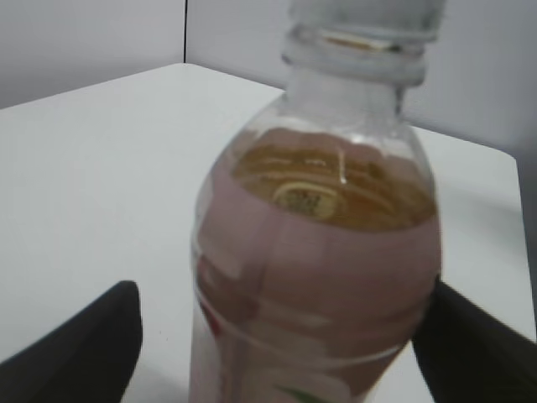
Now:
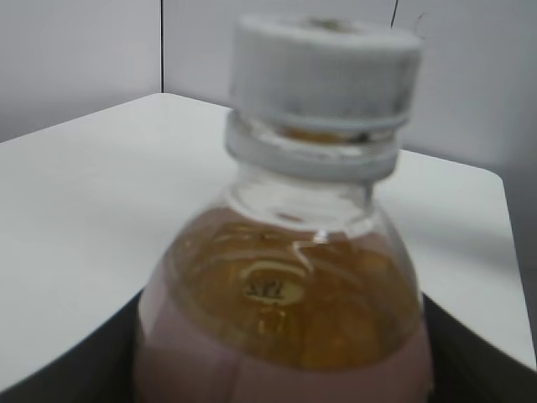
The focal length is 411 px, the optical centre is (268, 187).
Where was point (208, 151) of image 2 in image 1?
[229, 120]
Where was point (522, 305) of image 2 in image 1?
[526, 274]
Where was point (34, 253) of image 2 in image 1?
[69, 201]
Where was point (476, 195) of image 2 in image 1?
[489, 174]
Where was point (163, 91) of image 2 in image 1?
[185, 61]
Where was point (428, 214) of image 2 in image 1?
[441, 189]
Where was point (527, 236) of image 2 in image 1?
out of view
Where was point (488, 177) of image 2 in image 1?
[502, 158]
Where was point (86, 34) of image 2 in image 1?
out of view
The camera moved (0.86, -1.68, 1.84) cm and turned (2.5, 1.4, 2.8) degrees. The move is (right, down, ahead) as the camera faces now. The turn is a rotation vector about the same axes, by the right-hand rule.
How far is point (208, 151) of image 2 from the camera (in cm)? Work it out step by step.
Same point in image 1: (229, 120)
Lens distortion: small
Corrected for the turn = (229, 120) rotated by (-2.5, -1.4, -2.8) degrees = (216, 140)
Shift in y = 140 - 151 = -11 px
Pixels from centre = 140 - 187 = -47 px
Depth = (focal length * move down - pixels from centre * move ahead) / shift = (411 * (-1.68) - (-47) * 1.84) / (-11) = (-690.48 - (-86.48)) / (-11) = -604 / (-11) = 54.9 cm
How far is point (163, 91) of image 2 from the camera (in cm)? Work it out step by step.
Same point in image 1: (185, 61)
Lens distortion: small
Corrected for the turn = (185, 61) rotated by (-2.5, -1.4, -2.8) degrees = (170, 84)
Shift in x = 170 - 163 = 7 px, too small to triangulate
Depth by eye ~ 78.9 cm
